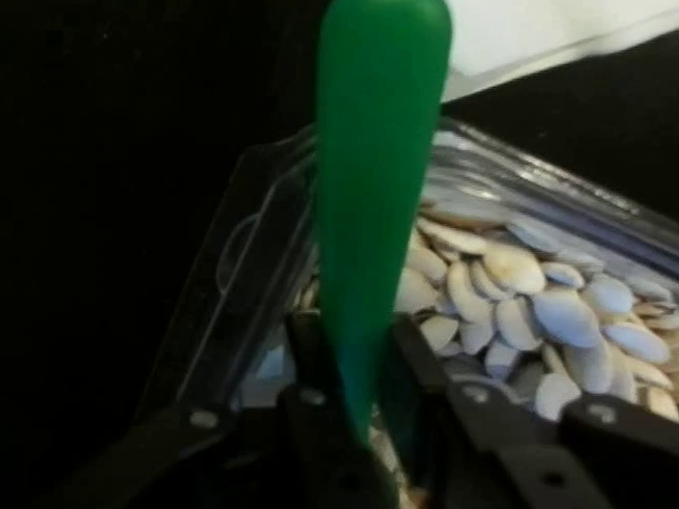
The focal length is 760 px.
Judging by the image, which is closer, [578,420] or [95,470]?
[95,470]

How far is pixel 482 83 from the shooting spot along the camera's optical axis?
22.2 centimetres

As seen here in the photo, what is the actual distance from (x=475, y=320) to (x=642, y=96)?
9.3 centimetres

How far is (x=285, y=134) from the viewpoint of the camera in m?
0.219

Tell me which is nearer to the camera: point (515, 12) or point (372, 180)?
point (372, 180)

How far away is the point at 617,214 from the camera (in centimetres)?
19.3

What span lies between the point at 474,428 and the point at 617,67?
5.97 inches

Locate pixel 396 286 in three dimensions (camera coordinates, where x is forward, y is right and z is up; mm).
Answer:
(153, 11, -6)

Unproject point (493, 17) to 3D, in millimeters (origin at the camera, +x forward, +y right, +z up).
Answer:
(217, 41, 64)

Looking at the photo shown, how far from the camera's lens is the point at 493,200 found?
187 mm

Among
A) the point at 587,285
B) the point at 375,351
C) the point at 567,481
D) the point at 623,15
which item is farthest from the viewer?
the point at 623,15

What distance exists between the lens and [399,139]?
0.411 ft

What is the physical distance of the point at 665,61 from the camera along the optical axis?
23.9 centimetres

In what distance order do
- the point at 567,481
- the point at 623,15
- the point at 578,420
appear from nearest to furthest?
1. the point at 567,481
2. the point at 578,420
3. the point at 623,15

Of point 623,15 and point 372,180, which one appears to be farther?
point 623,15

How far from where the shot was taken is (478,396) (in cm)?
13.2

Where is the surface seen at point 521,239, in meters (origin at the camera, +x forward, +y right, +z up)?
(0.195, 0.043, 0.003)

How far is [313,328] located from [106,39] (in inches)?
4.01

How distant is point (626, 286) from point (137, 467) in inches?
5.48

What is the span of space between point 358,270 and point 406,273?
0.166ft

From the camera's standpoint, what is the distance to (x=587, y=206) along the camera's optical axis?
0.190 m

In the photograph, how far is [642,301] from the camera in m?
0.205
